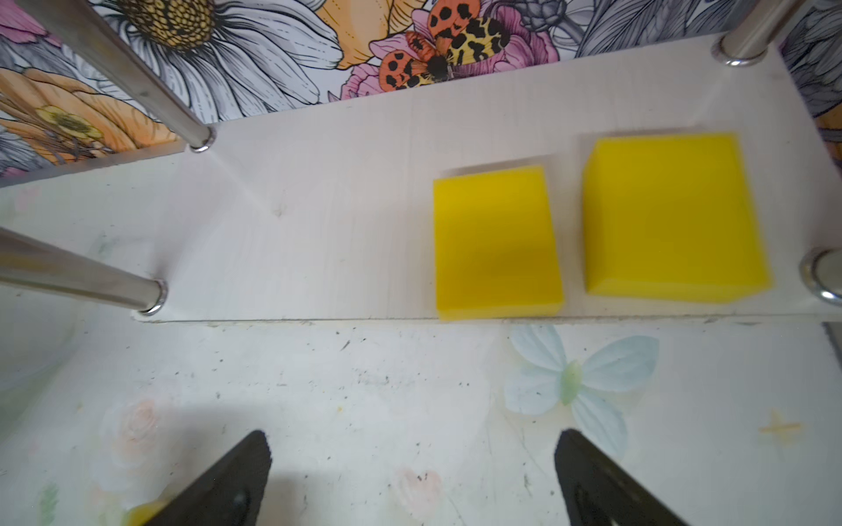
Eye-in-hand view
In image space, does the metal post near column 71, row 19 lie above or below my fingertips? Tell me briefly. The metal post near column 71, row 19 appears above the fingertips in the shot.
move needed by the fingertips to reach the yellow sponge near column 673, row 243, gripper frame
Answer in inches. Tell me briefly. The fingertips need to go 5.4 inches right, 1.2 inches up and 3.4 inches forward.
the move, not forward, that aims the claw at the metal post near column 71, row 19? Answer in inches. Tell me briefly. Jog 9.3 inches left and 5.7 inches up.
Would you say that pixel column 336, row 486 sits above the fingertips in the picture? No.
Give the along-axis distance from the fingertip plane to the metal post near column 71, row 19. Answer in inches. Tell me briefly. About 7.4 inches along the axis.
